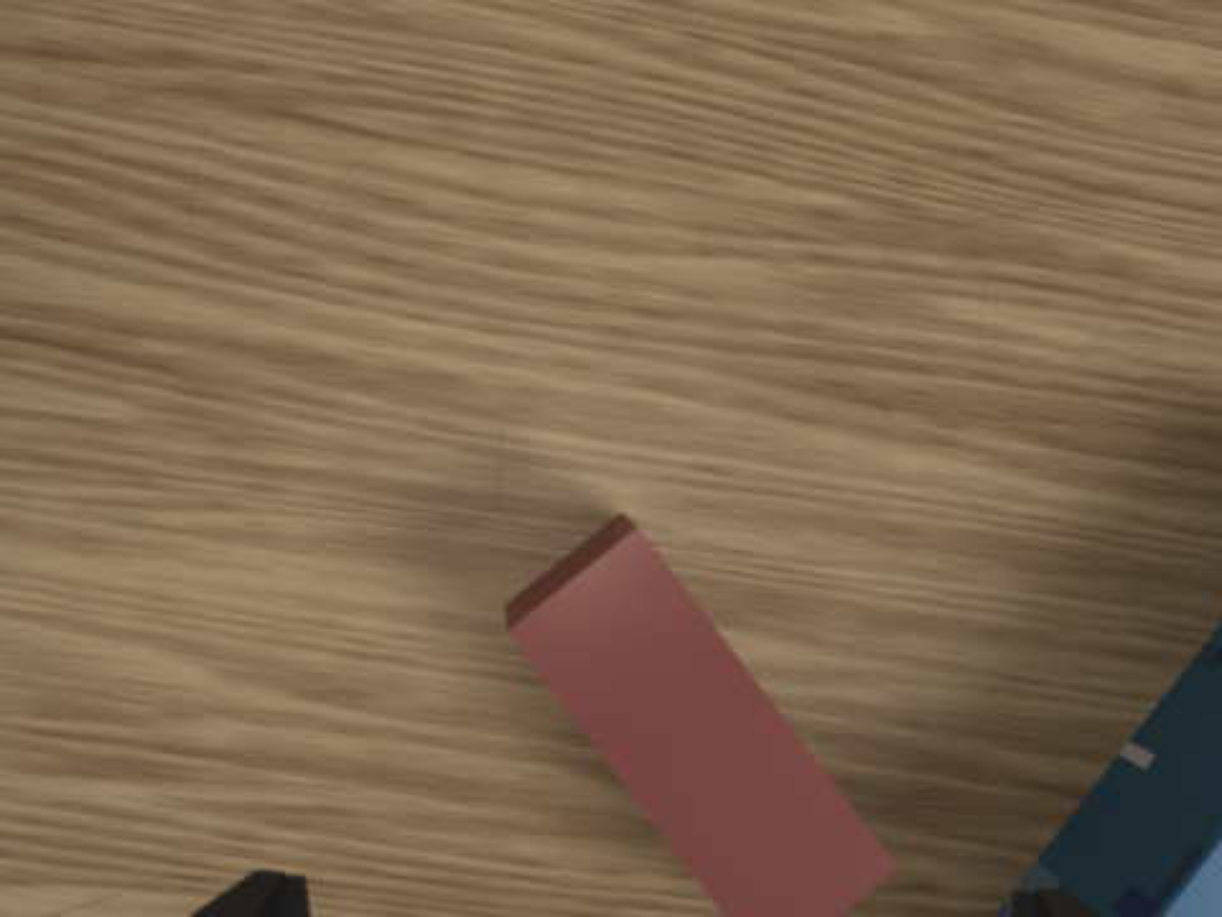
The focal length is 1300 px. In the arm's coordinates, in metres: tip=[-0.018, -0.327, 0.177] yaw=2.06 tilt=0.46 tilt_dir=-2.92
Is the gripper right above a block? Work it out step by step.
Block: at (693, 732)
Going straight down, the gripper lands at: (588, 695)
Error right in the picture ≈ 0.018 m
Error up in the picture ≈ -0.006 m
Picture right, in the arm's axes = (cos(yaw), sin(yaw)) = (cos(2.06), sin(2.06)) = (-0.470, 0.883)
Picture up, in the arm's axes = (-sin(yaw), cos(yaw)) = (-0.883, -0.470)
Move = error right × picture right + error up × picture up = 0.018 × (-0.470, 0.883) + (-0.006) × (-0.883, -0.470) = (-0.003, 0.019) m
Target = tip + move = (-0.018, -0.327) + (-0.003, 0.019) = (-0.021, -0.308) m
Length of the move = √((-0.003)² + 0.019²) = 0.019 m
Lined up (within 0.02 m)? 0.019 < 0.02, so yes
